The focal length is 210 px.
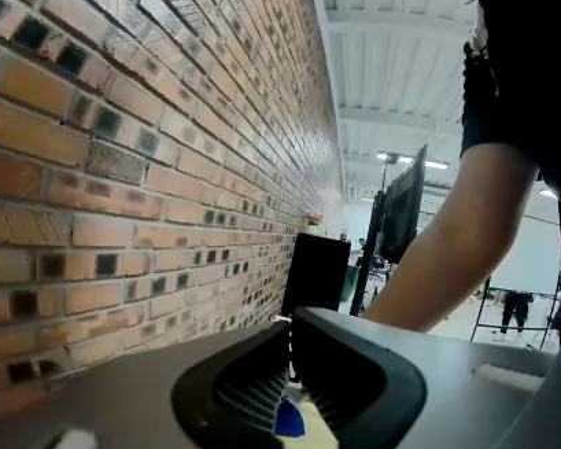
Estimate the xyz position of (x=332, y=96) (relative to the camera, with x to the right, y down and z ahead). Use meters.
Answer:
(0.522, -1.297, 1.840)

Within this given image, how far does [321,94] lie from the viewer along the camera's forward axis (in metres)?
1.459

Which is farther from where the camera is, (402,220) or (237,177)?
(402,220)

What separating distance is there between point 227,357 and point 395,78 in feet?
8.763

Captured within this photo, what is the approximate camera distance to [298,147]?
1.190m

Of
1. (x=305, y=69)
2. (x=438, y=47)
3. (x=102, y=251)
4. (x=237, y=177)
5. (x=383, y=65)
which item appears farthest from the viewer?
(x=383, y=65)

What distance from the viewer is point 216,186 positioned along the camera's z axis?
0.584 m

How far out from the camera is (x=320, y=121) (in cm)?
157.4

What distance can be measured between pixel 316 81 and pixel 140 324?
159.4 cm

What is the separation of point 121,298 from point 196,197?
0.295 metres

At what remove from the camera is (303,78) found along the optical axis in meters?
1.035

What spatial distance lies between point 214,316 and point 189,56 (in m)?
0.780

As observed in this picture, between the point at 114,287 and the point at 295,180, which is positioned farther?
the point at 295,180

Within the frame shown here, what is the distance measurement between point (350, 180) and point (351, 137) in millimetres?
993

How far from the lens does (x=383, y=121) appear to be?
2421mm

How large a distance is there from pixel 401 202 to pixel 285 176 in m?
0.768

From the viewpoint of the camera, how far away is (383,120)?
242.0 centimetres

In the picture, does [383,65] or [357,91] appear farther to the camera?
[357,91]

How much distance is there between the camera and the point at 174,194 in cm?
44.8

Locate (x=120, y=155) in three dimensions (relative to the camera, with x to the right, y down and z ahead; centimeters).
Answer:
(-28.5, -11.6, 30.6)

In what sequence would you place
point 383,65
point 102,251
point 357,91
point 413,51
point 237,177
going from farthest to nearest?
point 357,91
point 383,65
point 413,51
point 237,177
point 102,251

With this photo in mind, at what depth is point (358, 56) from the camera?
1.615 m

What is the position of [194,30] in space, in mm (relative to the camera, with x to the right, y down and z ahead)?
(-206, -437, 343)
